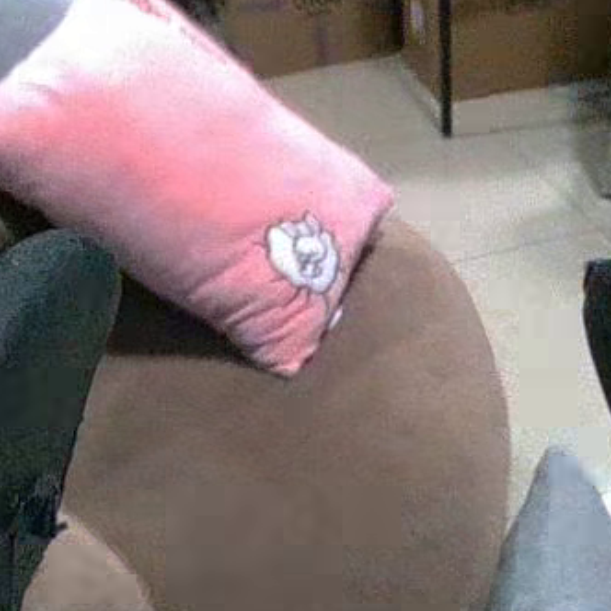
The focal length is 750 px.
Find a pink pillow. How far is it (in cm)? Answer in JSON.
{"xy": [129, 129], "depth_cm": 65.9}
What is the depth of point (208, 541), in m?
0.57
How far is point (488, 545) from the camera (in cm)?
58.2
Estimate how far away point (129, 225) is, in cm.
66.2
